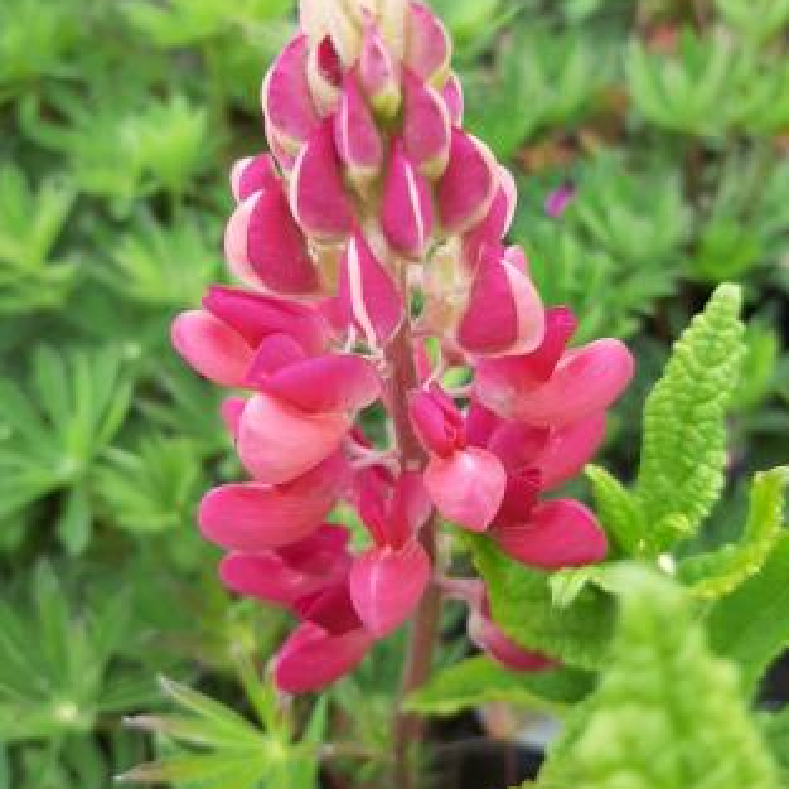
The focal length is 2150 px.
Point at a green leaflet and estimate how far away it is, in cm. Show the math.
Pixel: (689, 424)
Opposite edges: (659, 553), (724, 286)
Apparent size = sqrt((724 - 659)**2 + (553 - 286)**2) = 275 px
Physical size ~ 3.4 cm
Distance from the camera = focal length * physical size / apparent size = 2150 * 3.4 / 275 = 26.6 cm
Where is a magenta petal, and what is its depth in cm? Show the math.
Pixel: (270, 510)
Opposite edges: (202, 530), (341, 487)
Apparent size = sqrt((341 - 202)**2 + (530 - 487)**2) = 145 px
Physical size ~ 1.9 cm
Distance from the camera = focal length * physical size / apparent size = 2150 * 1.9 / 145 = 28.2 cm
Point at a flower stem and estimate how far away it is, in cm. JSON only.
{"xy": [422, 621], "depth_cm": 30.9}
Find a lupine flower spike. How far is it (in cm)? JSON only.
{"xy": [384, 331], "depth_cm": 26.4}
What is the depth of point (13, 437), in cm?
40.2
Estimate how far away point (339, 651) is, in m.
0.291
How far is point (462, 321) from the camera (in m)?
0.270
